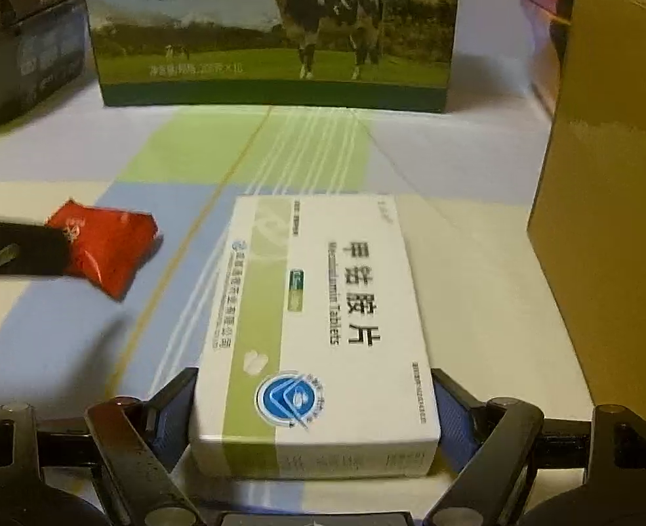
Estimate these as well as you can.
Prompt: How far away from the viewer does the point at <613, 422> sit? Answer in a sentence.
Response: In camera coordinates, the point at <613, 422> has a depth of 77 mm.

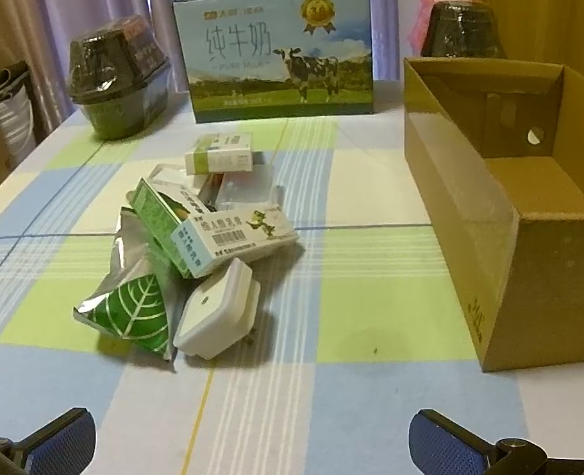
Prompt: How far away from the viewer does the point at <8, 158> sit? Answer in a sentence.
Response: In camera coordinates, the point at <8, 158> has a depth of 1417 mm.

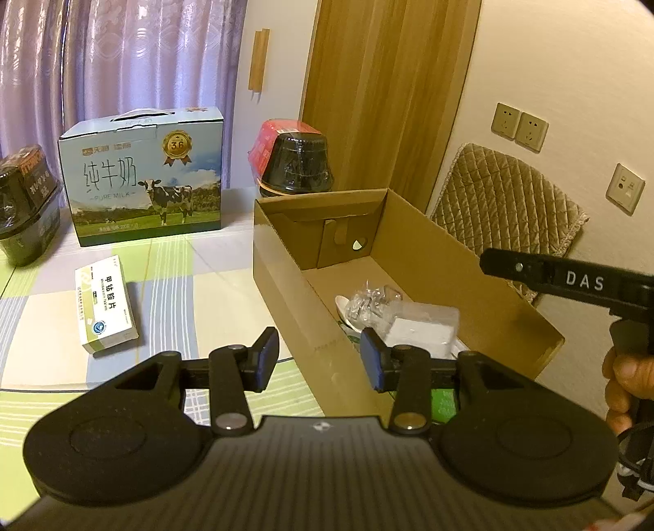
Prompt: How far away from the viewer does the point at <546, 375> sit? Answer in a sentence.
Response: In camera coordinates, the point at <546, 375> has a depth of 639 mm.

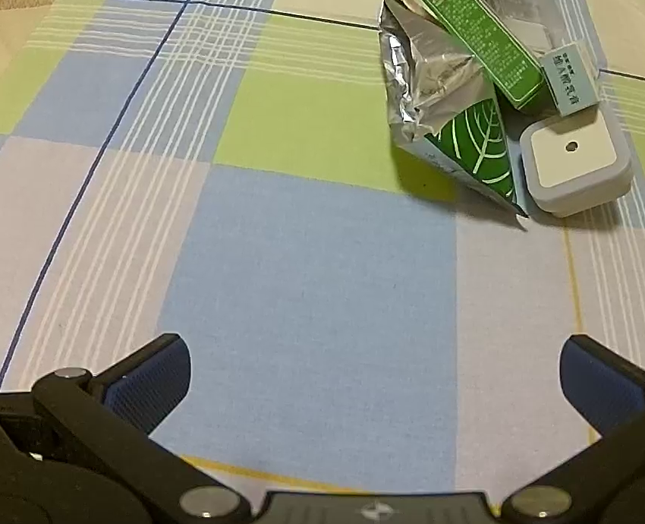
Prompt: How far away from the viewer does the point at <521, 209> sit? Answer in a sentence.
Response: In camera coordinates, the point at <521, 209> has a depth of 317 mm.

